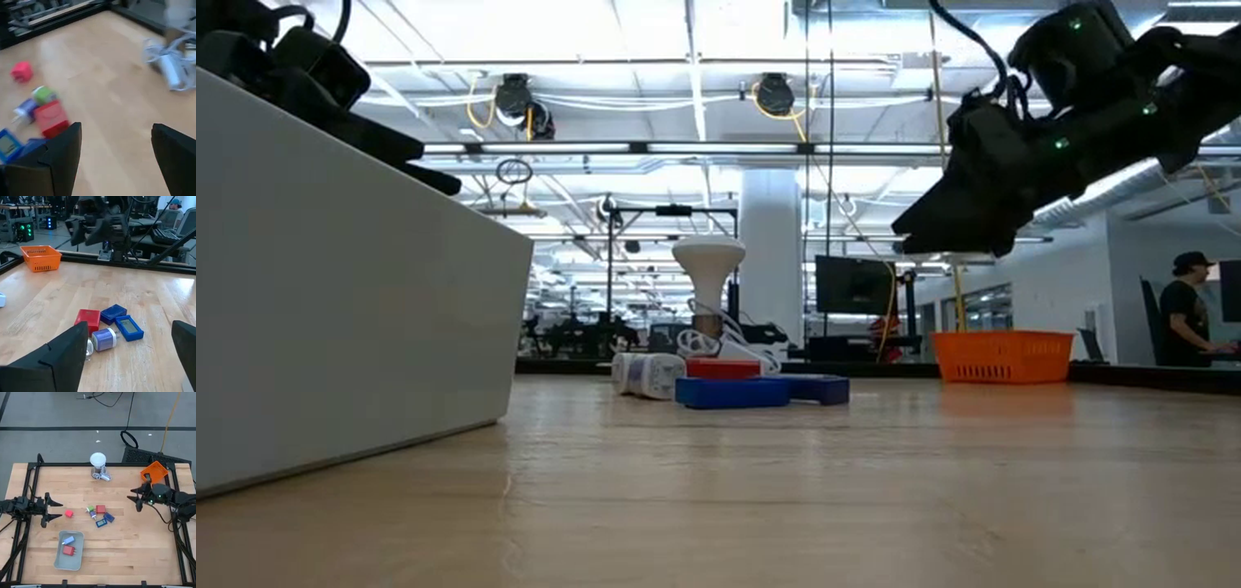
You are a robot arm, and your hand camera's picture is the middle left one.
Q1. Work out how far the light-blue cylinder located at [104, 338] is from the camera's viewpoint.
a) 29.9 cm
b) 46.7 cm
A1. a

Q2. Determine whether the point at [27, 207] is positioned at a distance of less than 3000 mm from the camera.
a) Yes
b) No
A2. b

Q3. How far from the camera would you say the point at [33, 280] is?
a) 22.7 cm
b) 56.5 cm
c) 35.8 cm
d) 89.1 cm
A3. b

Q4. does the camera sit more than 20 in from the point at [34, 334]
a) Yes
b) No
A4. b

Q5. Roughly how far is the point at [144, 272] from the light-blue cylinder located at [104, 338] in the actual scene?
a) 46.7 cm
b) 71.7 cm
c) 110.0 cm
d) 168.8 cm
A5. a

